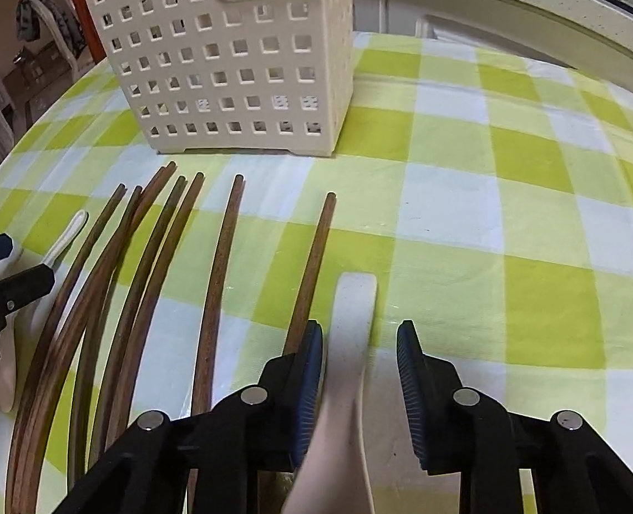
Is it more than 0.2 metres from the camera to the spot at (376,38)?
yes
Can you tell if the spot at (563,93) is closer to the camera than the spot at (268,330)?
no
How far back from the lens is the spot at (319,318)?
approximately 0.148 metres
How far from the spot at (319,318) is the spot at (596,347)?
approximately 0.135 metres
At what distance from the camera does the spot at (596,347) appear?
approximately 0.119 metres
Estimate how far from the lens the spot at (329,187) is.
approximately 0.191 metres
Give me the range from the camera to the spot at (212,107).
approximately 0.185 metres
